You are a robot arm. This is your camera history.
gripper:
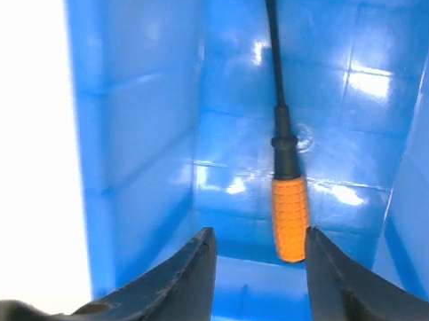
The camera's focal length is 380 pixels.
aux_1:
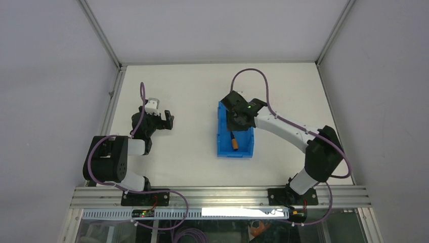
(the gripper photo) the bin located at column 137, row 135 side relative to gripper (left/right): Left
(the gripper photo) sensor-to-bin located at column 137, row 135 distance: 156 millimetres
